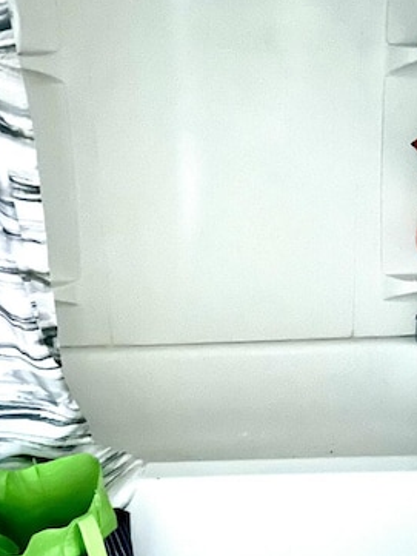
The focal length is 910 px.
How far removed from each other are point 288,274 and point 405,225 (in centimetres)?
35

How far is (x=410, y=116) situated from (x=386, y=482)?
3.45 feet

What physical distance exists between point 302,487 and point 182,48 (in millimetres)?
1207

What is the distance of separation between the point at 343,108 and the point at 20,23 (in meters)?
0.87

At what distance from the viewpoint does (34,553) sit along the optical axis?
5.38ft

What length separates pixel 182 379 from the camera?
8.56 feet

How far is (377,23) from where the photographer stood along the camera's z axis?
7.82 ft

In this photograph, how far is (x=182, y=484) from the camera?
6.19 ft

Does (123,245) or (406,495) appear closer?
(406,495)

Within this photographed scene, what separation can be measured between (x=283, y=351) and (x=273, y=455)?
0.97ft

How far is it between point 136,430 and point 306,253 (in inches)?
27.7

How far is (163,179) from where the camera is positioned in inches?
99.5

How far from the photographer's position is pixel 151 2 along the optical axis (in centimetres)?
240

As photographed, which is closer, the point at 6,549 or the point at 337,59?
the point at 6,549

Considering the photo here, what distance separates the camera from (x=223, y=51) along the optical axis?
243 centimetres

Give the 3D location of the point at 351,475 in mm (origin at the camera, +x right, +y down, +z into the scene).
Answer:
(299, 412, 1862)

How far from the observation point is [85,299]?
262 centimetres

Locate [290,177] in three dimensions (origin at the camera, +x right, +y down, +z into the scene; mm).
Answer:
(226, -272, 2511)

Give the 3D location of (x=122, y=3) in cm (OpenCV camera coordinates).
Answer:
(-22, -70, 240)

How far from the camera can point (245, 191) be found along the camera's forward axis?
2.53m
